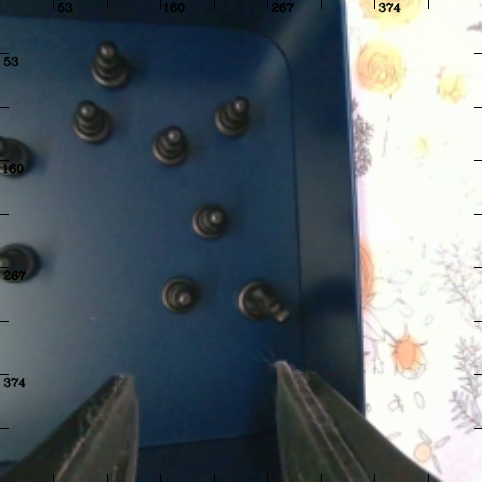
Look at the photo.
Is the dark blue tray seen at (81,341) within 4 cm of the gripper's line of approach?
No
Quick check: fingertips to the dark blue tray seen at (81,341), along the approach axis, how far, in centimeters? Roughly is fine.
7 cm
